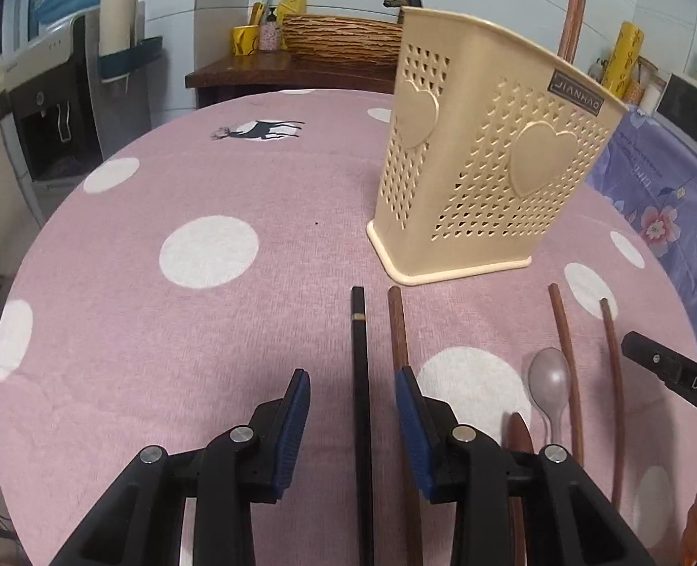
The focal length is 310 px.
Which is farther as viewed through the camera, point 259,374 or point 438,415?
point 259,374

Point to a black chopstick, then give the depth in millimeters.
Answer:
[361,413], 136 millimeters

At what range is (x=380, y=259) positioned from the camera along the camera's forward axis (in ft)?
0.669

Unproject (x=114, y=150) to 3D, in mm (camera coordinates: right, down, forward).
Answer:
(-598, -346, 572)

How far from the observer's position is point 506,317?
0.187 metres

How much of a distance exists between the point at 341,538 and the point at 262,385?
0.081 m

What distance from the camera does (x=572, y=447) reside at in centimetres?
12.9

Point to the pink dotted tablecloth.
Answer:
[211,342]

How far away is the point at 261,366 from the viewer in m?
0.146

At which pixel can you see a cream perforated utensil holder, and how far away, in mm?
(490, 155), 127 mm

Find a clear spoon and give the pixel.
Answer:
(549, 382)

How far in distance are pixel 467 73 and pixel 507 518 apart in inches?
5.48

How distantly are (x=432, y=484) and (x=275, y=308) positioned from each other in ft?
0.426

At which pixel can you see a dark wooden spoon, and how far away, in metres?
(517, 438), 0.123 metres

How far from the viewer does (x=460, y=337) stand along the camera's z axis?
0.565ft

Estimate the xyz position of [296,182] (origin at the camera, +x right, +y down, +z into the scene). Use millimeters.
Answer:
(-44, -87, 254)

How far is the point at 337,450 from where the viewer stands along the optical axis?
0.124 m

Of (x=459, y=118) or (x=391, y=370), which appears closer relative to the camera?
(x=459, y=118)

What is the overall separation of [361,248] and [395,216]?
38 millimetres

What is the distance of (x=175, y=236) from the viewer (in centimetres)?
19.7

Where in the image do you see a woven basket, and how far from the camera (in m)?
[343, 33], 0.536 m

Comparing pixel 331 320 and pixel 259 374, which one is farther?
pixel 331 320

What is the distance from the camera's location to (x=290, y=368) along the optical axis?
5.80 inches
